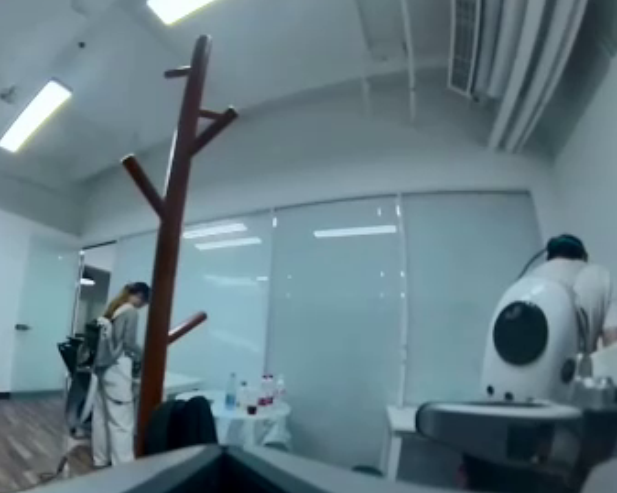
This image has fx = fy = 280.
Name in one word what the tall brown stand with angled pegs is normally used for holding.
Coats

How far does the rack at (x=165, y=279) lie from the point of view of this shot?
~0.33 meters.

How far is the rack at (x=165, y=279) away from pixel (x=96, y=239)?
~4.37 meters.

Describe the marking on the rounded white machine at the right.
It has a large round black patch on its white surface.

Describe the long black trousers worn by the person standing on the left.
The trousers worn by the person on the left are white, not black.

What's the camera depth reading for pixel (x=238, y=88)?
~2.73 meters.

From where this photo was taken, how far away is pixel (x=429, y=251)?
~2.39 meters.

